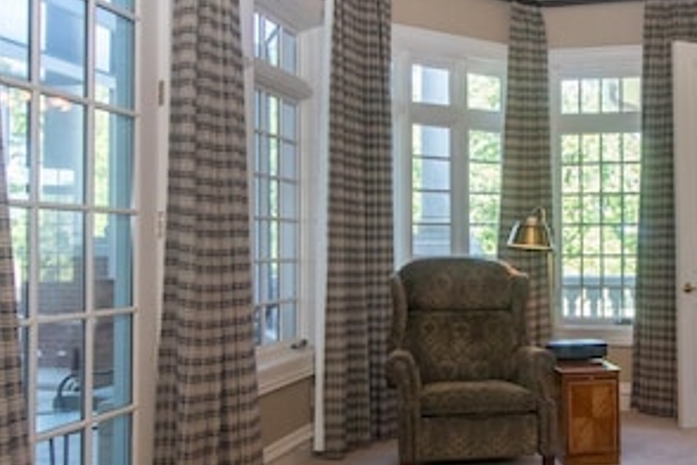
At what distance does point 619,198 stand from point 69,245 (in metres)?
3.63

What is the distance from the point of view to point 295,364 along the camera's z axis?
3.84m

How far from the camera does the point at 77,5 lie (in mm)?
2577

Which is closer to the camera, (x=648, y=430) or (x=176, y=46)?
(x=176, y=46)

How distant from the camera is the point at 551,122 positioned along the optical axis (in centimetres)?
498

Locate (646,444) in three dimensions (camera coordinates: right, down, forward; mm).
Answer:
(1601, 1144, 3869)

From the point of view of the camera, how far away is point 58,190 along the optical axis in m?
2.46

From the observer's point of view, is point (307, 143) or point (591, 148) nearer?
point (307, 143)

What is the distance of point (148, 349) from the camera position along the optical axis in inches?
109

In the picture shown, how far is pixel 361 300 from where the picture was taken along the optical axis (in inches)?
163

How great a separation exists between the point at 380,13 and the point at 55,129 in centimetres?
239

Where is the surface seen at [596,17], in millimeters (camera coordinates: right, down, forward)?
(1622, -1394, 4931)

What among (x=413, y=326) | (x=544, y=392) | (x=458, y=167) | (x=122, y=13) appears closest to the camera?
(x=122, y=13)

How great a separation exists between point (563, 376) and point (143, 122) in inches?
85.9

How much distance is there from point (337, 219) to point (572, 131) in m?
1.99

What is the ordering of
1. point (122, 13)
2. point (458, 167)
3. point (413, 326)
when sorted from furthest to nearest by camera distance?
point (458, 167), point (413, 326), point (122, 13)

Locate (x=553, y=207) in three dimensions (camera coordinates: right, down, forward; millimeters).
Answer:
(1358, -165, 4945)

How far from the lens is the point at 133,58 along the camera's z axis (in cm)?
279

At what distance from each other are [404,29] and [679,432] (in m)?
2.84

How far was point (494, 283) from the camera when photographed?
384 cm

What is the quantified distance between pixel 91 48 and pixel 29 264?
714mm

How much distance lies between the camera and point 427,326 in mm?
3816
